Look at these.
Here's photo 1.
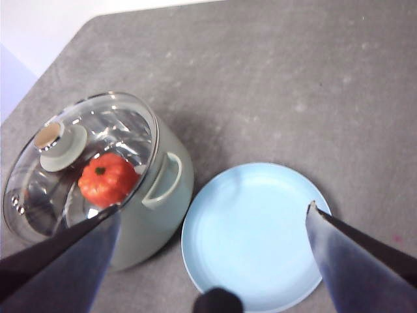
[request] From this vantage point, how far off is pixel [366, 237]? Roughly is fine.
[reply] roughly 10 centimetres
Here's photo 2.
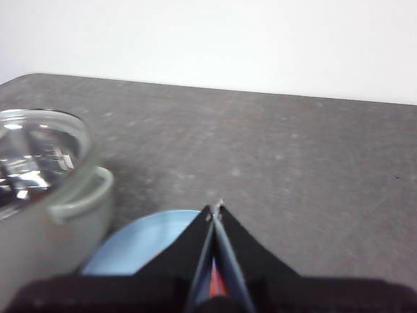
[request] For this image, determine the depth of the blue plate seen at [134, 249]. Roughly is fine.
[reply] roughly 41 centimetres
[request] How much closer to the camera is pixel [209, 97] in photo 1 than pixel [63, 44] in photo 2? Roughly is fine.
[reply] 35 centimetres
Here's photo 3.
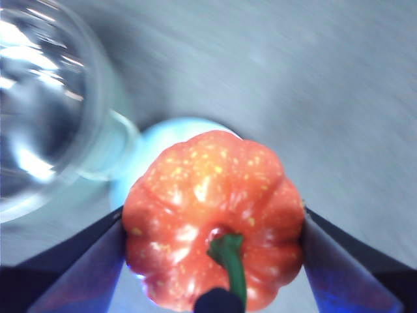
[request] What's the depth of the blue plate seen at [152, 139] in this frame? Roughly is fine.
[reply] roughly 39 centimetres
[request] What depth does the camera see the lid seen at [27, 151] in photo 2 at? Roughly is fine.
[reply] roughly 45 centimetres
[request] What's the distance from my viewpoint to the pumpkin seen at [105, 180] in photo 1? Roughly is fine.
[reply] roughly 40 centimetres
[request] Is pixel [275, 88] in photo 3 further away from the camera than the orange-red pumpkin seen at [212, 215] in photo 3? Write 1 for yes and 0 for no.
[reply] 1
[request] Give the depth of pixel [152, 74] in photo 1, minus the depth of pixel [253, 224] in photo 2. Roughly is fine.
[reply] 24 centimetres
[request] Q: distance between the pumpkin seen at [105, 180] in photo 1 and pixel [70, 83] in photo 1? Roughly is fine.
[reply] roughly 50 centimetres
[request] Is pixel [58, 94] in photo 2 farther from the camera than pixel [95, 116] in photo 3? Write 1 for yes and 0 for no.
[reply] 1
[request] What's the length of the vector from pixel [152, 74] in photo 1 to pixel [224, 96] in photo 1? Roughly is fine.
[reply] roughly 21 centimetres
